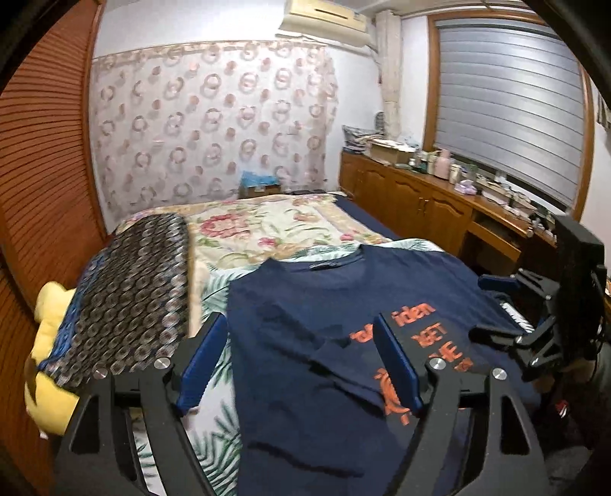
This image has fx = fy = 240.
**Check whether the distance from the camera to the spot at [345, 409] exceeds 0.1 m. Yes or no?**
Yes.

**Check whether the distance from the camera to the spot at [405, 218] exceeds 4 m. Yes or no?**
No.

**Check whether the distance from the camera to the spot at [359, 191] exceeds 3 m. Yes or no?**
No.

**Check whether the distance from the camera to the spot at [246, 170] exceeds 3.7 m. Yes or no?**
No.

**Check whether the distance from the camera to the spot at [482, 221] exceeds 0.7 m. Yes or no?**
Yes.

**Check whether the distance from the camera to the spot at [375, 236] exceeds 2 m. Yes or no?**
No.

